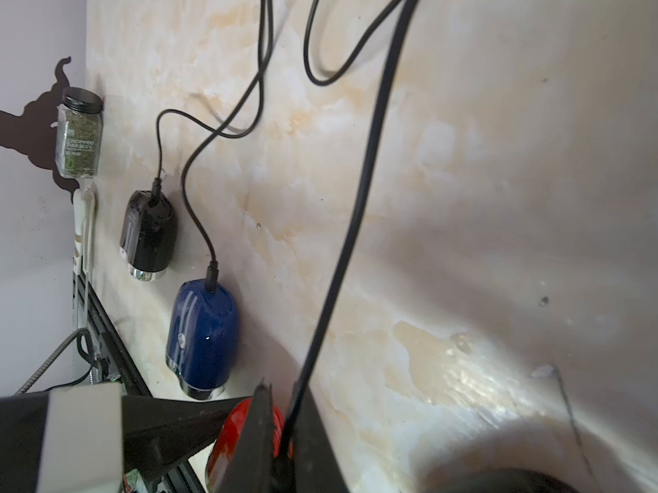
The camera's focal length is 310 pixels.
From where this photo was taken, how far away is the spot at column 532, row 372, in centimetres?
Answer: 11.5 centimetres.
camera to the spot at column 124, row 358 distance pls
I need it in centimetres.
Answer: 37.4 centimetres.
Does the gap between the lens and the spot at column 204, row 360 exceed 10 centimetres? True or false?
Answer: True.
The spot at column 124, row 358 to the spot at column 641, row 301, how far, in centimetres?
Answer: 46.0 centimetres.
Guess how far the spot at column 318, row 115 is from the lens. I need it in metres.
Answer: 0.156 metres.
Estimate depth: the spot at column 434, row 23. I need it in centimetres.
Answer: 11.9 centimetres.
